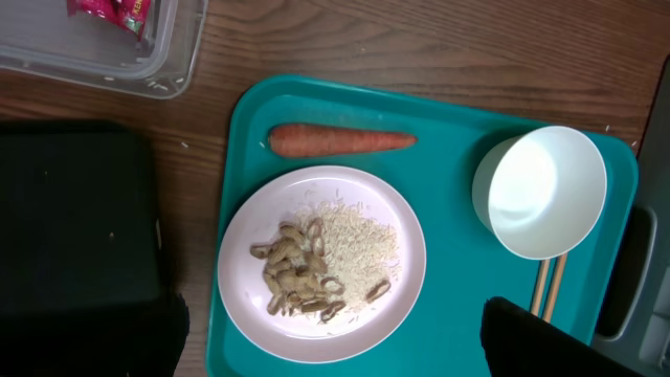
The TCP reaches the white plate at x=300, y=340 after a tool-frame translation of 3.3 cm to the left, 20.0 cm down and 15.6 cm forward.
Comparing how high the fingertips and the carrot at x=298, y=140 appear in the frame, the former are lower.
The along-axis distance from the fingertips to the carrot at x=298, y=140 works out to 18.9 cm.
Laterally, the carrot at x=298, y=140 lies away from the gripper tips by 2.9 cm to the left.
